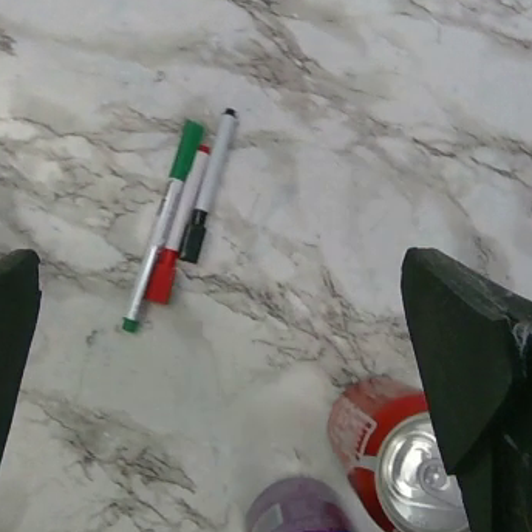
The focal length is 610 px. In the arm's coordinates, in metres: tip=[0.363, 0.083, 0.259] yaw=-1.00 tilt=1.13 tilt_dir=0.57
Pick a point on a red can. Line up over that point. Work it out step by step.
Red can: at (381, 435)
Spot straight below the gripper: (226, 309)
Offset right in the image ≈ 0.068 m
Offset up in the image ≈ -0.060 m
Image right, in the arm's axes = (cos(yaw), sin(yaw)) = (cos(-1.00), sin(-1.00)) = (0.540, -0.841)
Image up, in the arm's axes = (-sin(yaw), cos(yaw)) = (0.841, 0.540)
Move = offset right * image right + offset up * image up = 0.068 * (0.540, -0.841) + (-0.060) * (0.841, 0.540) = (-0.014, -0.090) m
New position = tip + move = (0.363, 0.083) + (-0.014, -0.090) = (0.349, -0.007) m
Length of the move = sqrt((-0.014)^2 + (-0.090)^2) = 0.091 m
Lined up before moving (within 0.02 m)? 0.091 >= 0.02, so no
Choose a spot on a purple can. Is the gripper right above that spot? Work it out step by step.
Purple can: at (296, 517)
Spot straight below the gripper: (226, 309)
Offset right in the image ≈ 0.034 m
Offset up in the image ≈ -0.101 m
Image right, in the arm's axes = (cos(yaw), sin(yaw)) = (cos(-1.00), sin(-1.00)) = (0.540, -0.841)
Image up, in the arm's axes = (-sin(yaw), cos(yaw)) = (0.841, 0.540)
Move = offset right * image right + offset up * image up = 0.034 * (0.540, -0.841) + (-0.101) * (0.841, 0.540) = (-0.067, -0.083) m
New position = tip + move = (0.363, 0.083) + (-0.067, -0.083) = (0.296, 0.000) m
Length of the move = sqrt((-0.067)^2 + (-0.083)^2) = 0.107 m
Lined up (within 0.02 m)? 0.107 >= 0.02, so no
